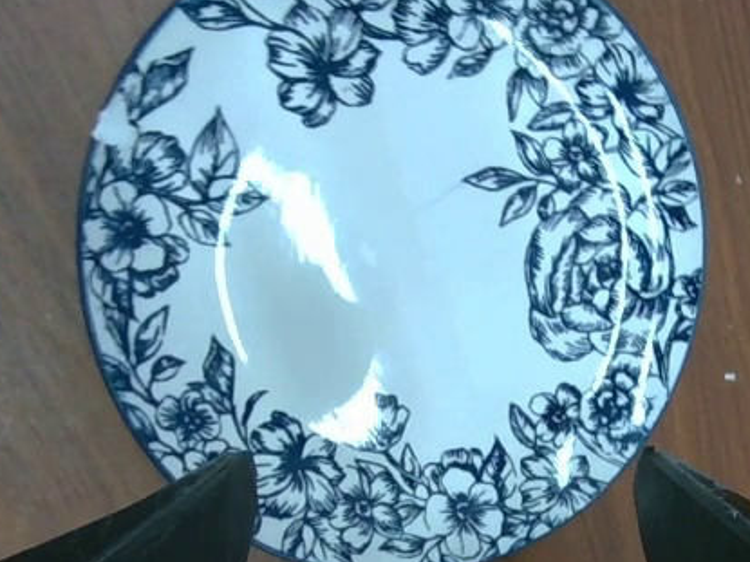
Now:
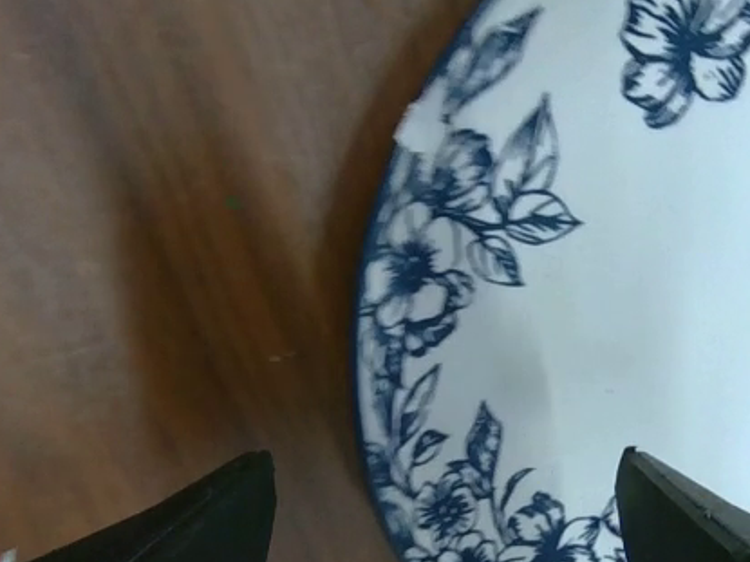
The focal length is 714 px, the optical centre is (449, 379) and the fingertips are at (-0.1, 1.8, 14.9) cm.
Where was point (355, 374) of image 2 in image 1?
[85, 302]
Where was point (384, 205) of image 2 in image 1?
[90, 180]
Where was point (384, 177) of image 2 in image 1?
[88, 162]
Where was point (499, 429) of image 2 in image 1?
[232, 358]
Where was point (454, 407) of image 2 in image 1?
[187, 339]
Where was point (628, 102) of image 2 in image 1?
[286, 110]
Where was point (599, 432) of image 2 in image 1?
[320, 362]
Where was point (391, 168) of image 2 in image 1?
[92, 155]
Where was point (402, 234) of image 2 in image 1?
[113, 203]
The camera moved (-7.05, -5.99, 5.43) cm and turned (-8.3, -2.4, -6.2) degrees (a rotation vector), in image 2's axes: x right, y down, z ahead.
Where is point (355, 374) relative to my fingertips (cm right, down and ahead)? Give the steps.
Same point in image 1: (85, 302)
Lens distortion: small
Corrected for the turn = (85, 302) rotated by (8.3, 2.4, 6.2) degrees = (128, 160)
Parallax in x = 128 - 355 = -227 px
Pixels from centre = 128 - 449 = -321 px
Depth = (focal length * move right - pixels from centre * move ahead) / parallax = (714 * (-7.05) - (-321) * 5.43) / (-227) = (-5033.7 - (-1743.03)) / (-227) = -3290.67 / (-227) = 14.5 cm
Right of the camera = (x - centre x) * depth / focal length = (355 - 449) * 14.5 / 714 = -1.9 cm
Down from the camera = (y - centre y) * depth / focal length = (374 - 379) * 14.5 / 714 = -0.1 cm
Offset = (right, down, depth) - fingertips = (-1.9, -0.1, 14.5) - (-0.1, 1.8, 14.9) = (-1.8, -1.9, -0.4) cm
Is that point where the fingertips would close? maybe
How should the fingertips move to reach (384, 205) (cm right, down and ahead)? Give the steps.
Same point in image 1: (90, 180)
Lens distortion: small
Corrected for the turn = (90, 180) rotated by (8.3, 2.4, 6.2) degrees = (138, 30)
Parallax in x = 138 - 384 = -246 px
Pixels from centre = 138 - 449 = -311 px
Depth = (focal length * move right - pixels from centre * move ahead) / parallax = (714 * (-7.05) - (-311) * 5.43) / (-246) = (-5033.7 - (-1688.73)) / (-246) = -3344.97 / (-246) = 13.6 cm
Right of the camera = (x - centre x) * depth / focal length = (384 - 449) * 13.6 / 714 = -1.2 cm
Down from the camera = (y - centre y) * depth / focal length = (205 - 379) * 13.6 / 714 = -3.3 cm
Offset = (right, down, depth) - fingertips = (-1.2, -3.3, 13.6) - (-0.1, 1.8, 14.9) = (-1.1, -5.1, -1.3) cm
Is that point where the fingertips would close? no
